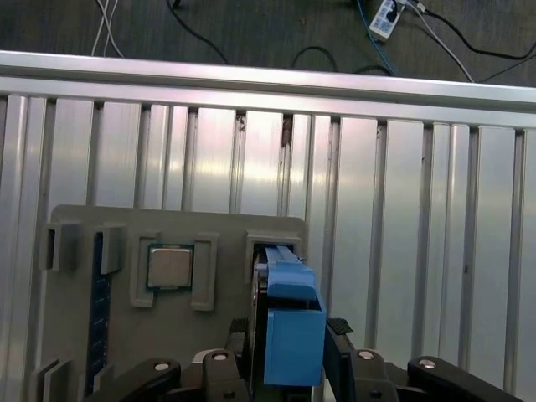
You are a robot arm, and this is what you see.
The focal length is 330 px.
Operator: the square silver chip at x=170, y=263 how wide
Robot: Close to 3.2 centimeters.
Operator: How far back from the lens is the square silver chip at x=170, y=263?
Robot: Maybe 25.5 centimeters.
